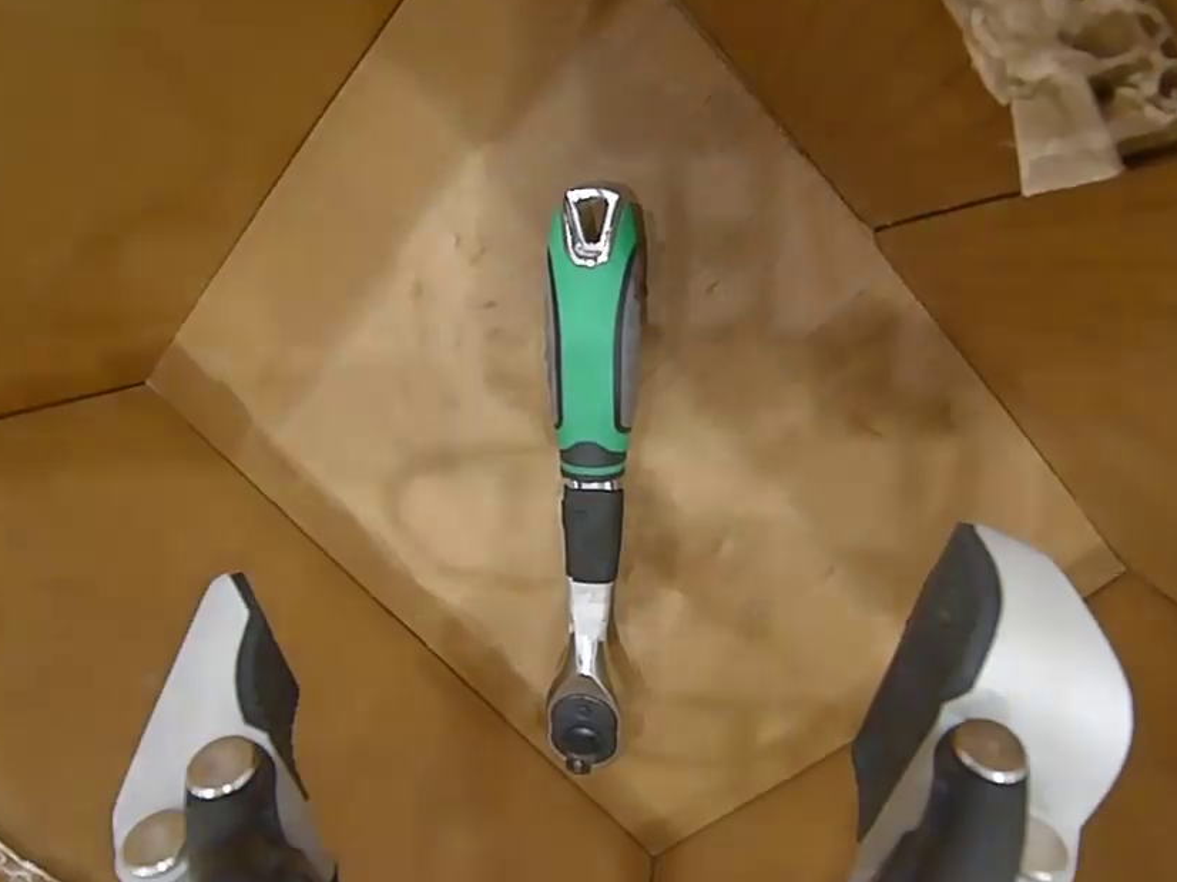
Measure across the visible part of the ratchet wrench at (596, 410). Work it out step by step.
Real span ~ 20.2 cm
Edges: (596, 184), (596, 768)
Span in pixels = 768 - 184 = 584 px
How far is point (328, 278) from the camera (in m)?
0.23
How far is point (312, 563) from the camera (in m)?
0.27
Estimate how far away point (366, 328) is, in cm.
24.1
